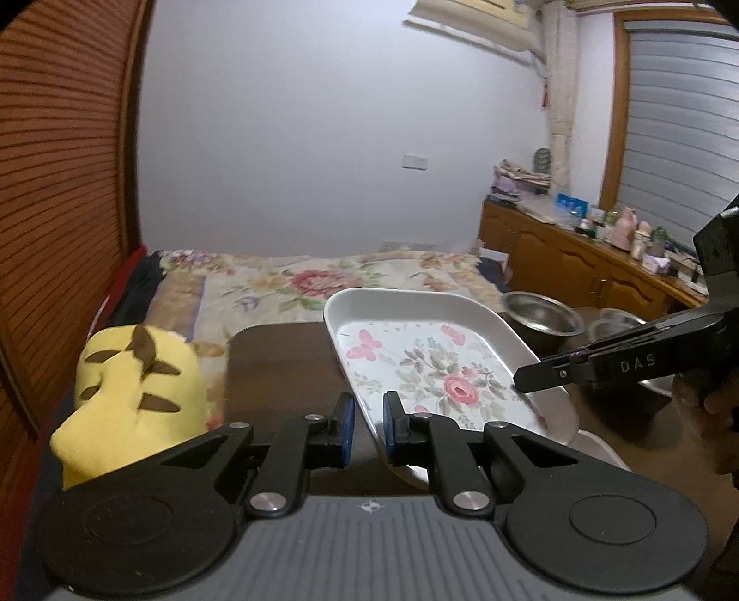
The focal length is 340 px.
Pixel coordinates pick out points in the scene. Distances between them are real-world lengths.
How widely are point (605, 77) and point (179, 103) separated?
2552mm

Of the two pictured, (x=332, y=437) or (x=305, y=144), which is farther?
(x=305, y=144)

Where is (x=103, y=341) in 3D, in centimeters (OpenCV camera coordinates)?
(-39.7, 2.6, 39.0)

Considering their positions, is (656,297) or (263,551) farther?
(656,297)

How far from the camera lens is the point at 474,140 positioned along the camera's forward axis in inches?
79.41

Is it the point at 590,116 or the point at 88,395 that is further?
the point at 590,116

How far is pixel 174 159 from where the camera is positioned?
1557mm

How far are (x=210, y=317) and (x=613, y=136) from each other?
2.257 metres

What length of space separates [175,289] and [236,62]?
1.420m

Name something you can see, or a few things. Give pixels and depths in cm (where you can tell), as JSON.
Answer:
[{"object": "steel bowl", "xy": [541, 319]}, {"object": "cluttered wooden cabinet", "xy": [578, 259], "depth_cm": 151.2}, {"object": "yellow plush toy", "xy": [134, 398], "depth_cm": 33.4}]

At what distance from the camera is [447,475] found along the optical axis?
0.070 metres

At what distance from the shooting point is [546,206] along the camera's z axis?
6.019ft

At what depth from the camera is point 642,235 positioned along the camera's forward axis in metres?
1.271

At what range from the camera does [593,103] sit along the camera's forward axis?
1.533 metres

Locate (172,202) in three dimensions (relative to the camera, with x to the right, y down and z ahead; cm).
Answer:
(-117.5, -70.3, 167.5)

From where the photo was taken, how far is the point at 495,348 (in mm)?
236

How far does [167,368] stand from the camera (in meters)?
0.428

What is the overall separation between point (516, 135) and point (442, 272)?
150.7 centimetres
